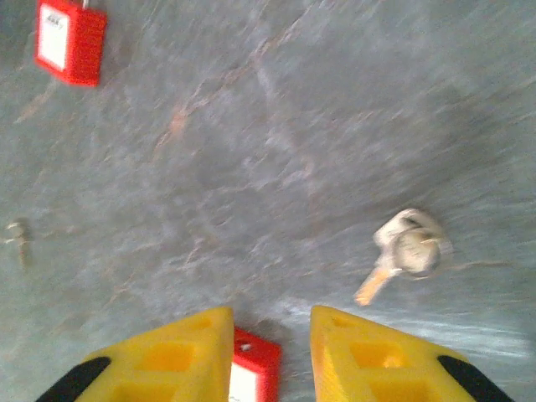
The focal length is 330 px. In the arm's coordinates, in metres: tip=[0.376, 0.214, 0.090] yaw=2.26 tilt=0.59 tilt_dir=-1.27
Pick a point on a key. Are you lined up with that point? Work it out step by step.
Key: at (401, 249)
Spot straight below the gripper: (354, 242)
Offset right in the image: about 0.020 m
Offset up in the image: about 0.001 m
Image right, in the arm's axes = (cos(yaw), sin(yaw)) = (cos(2.26), sin(2.26)) = (-0.636, 0.772)
Image up, in the arm's axes = (-sin(yaw), cos(yaw)) = (-0.772, -0.636)
Move = offset right * image right + offset up * image up = 0.020 * (-0.636, 0.772) + 0.001 * (-0.772, -0.636) = (-0.013, 0.015) m
New position = tip + move = (0.376, 0.214) + (-0.013, 0.015) = (0.363, 0.229) m
Distance to move = sqrt((-0.013)^2 + 0.015^2) = 0.01985 m
Lined up (within 0.02 m)? 0.01985 < 0.02, so yes
